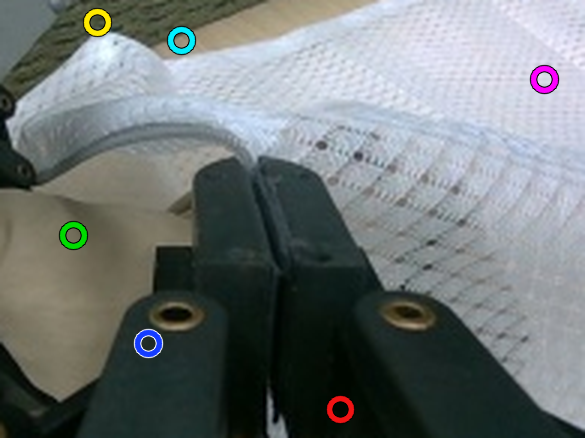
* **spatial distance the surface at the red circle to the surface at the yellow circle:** 284 mm
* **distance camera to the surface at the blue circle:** 68 mm
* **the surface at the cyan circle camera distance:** 368 mm
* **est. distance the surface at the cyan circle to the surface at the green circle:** 224 mm
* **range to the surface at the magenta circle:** 395 mm
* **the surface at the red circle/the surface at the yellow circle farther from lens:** The surface at the yellow circle
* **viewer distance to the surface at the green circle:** 172 mm
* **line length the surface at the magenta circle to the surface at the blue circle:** 375 mm
